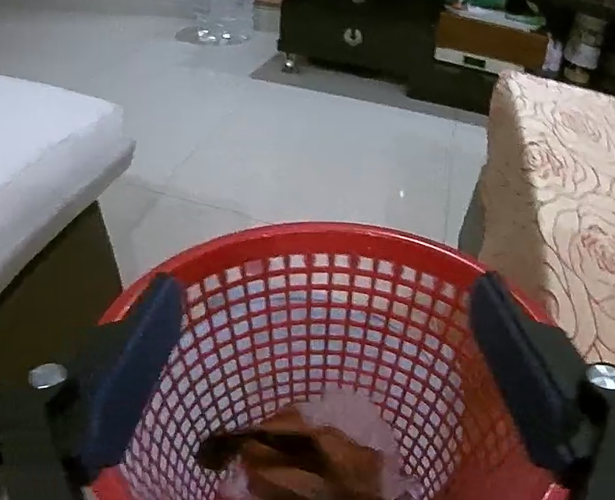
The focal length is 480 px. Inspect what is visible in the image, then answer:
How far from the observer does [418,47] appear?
136.9 cm

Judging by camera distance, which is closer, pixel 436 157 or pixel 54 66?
pixel 436 157

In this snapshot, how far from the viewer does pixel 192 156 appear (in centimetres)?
115.4

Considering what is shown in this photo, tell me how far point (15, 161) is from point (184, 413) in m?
0.252

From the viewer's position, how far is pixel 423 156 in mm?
1219

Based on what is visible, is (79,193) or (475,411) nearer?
(475,411)

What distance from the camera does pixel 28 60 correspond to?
5.166ft

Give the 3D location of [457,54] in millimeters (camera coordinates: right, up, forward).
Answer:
(475, 602, 1373)

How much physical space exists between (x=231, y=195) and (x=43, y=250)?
65.6 cm

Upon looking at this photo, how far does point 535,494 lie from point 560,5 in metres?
1.447

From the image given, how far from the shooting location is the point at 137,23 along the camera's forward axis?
1888mm

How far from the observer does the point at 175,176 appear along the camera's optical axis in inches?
42.88

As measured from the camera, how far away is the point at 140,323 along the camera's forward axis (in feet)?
0.309

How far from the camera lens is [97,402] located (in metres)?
0.073

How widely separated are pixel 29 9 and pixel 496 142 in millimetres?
2560

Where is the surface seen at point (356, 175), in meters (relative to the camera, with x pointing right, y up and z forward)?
(0.117, 0.176, 1.140)

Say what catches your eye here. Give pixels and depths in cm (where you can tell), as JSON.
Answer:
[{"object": "red basket", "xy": [323, 256], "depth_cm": 28.1}, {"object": "brown trash", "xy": [315, 471]}]

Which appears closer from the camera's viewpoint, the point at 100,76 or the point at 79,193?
the point at 79,193
